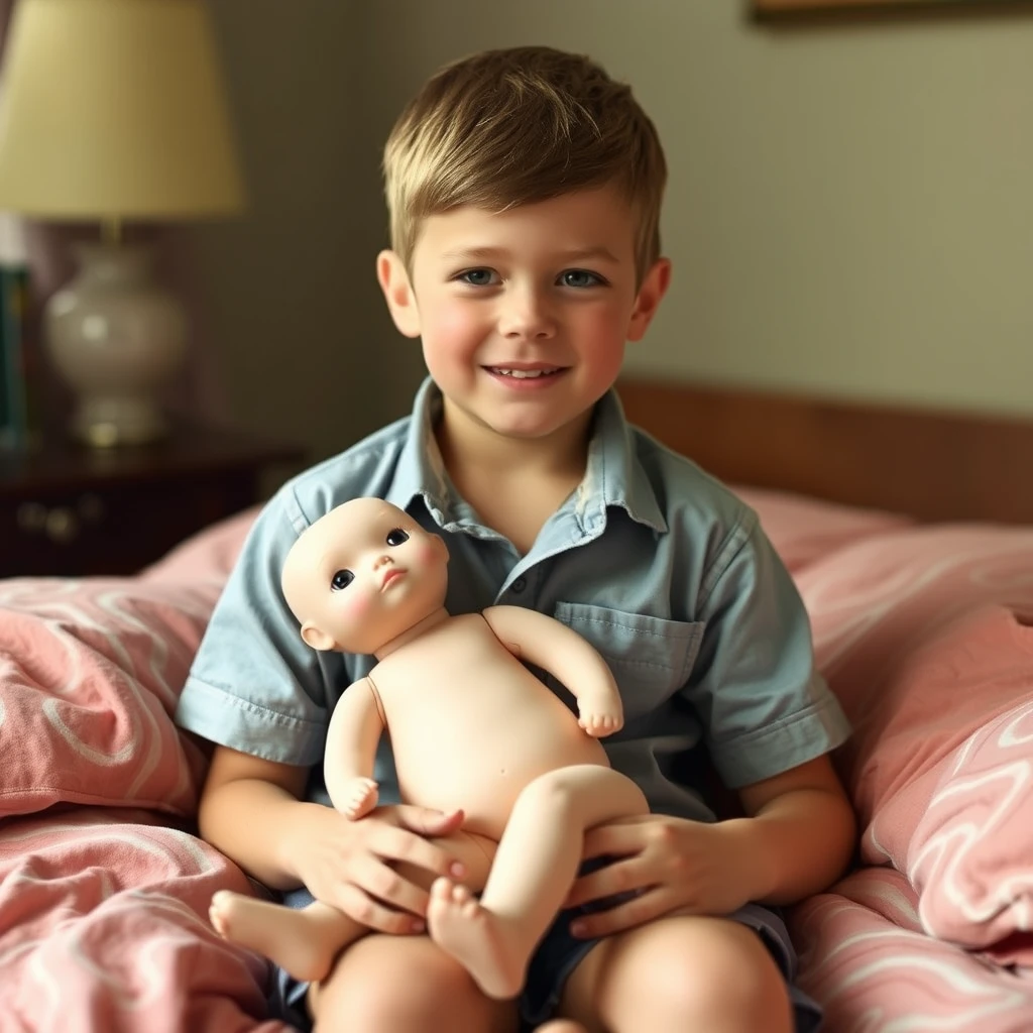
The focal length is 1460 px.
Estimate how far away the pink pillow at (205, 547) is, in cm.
169.3
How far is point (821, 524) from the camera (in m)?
1.754
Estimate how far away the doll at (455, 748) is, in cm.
98.8
